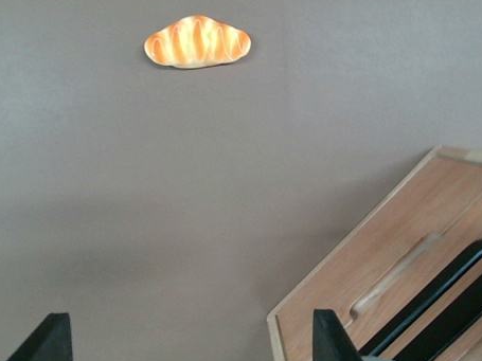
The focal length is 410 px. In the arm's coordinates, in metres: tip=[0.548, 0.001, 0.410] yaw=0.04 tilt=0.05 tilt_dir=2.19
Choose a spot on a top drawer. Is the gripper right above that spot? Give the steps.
Top drawer: at (407, 268)
Going straight down, the gripper lands at: (216, 168)
Offset right in the image ≈ 0.193 m
Offset up in the image ≈ -0.081 m
Image right, in the arm's axes = (cos(yaw), sin(yaw)) = (cos(0.04), sin(0.04)) = (0.999, 0.040)
Image up, in the arm's axes = (-sin(yaw), cos(yaw)) = (-0.040, 0.999)
Move = offset right × image right + offset up × image up = 0.193 × (0.999, 0.040) + (-0.081) × (-0.040, 0.999) = (0.196, -0.073) m
New position = tip + move = (0.548, 0.001) + (0.196, -0.073) = (0.744, -0.072) m
Length of the move = √(0.196² + (-0.073)²) = 0.209 m
Lined up (within 0.02 m)? 0.209 ≥ 0.02, so no
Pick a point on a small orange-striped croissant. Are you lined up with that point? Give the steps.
Small orange-striped croissant: at (196, 43)
Going straight down, the gripper lands at: (216, 168)
Offset right in the image ≈ -0.023 m
Offset up in the image ≈ 0.160 m
Image right, in the arm's axes = (cos(yaw), sin(yaw)) = (cos(0.04), sin(0.04)) = (0.999, 0.040)
Image up, in the arm's axes = (-sin(yaw), cos(yaw)) = (-0.040, 0.999)
Move = offset right × image right + offset up × image up = -0.023 × (0.999, 0.040) + 0.160 × (-0.040, 0.999) = (-0.029, 0.159) m
New position = tip + move = (0.548, 0.001) + (-0.029, 0.159) = (0.519, 0.160) m
Length of the move = √((-0.029)² + 0.159²) = 0.162 m
Lined up (within 0.02 m)? 0.162 ≥ 0.02, so no
